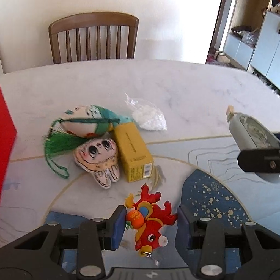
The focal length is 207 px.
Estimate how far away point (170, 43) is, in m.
1.11
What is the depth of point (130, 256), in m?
0.19
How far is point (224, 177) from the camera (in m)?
0.27
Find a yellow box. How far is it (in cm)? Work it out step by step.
Position in the image: (133, 154)
Edge pixels: (119, 155), (146, 147)
Apparent size = √((146 - 119)² + (155 - 147)²) = 28 px
Physical size ≈ 3.3 cm
Depth = focal length · physical size / apparent size = 207 · 3.3 / 28 = 24.4 cm
